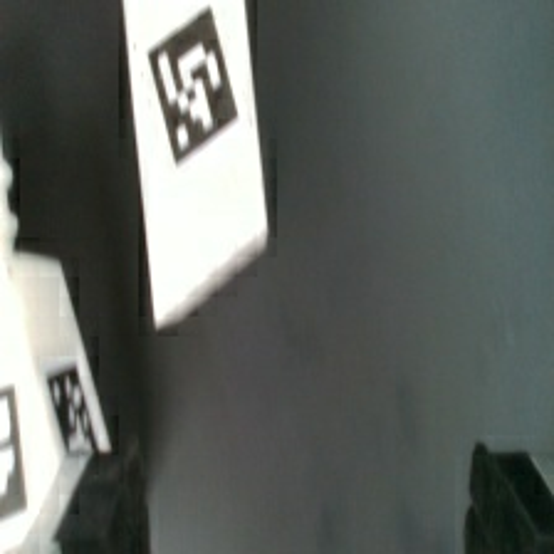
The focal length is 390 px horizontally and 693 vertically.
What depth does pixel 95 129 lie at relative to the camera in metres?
0.145

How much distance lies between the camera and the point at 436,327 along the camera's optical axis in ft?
0.499

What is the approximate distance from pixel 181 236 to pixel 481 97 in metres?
0.120

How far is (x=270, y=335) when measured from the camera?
5.84 inches

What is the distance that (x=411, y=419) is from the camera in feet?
0.495

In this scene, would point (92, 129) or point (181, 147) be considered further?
point (92, 129)

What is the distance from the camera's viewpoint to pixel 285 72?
150 mm

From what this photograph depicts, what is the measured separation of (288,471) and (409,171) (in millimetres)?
80

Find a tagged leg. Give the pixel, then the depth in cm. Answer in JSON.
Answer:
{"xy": [38, 384], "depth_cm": 11.3}

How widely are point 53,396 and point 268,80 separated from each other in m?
0.095

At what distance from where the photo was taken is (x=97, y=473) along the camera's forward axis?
0.075 metres

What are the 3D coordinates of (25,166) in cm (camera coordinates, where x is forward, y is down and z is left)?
(14.4, -2.2, 9.3)

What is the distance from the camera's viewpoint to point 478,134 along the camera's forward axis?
15.4 cm

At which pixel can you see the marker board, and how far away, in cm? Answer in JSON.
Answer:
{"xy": [204, 174], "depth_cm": 11.3}

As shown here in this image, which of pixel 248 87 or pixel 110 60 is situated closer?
pixel 248 87

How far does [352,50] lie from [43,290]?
0.120 m

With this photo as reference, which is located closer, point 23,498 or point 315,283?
point 23,498

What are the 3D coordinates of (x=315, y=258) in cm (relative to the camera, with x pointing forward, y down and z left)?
(15.0, -0.3, -1.3)

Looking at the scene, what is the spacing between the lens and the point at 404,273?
0.152m
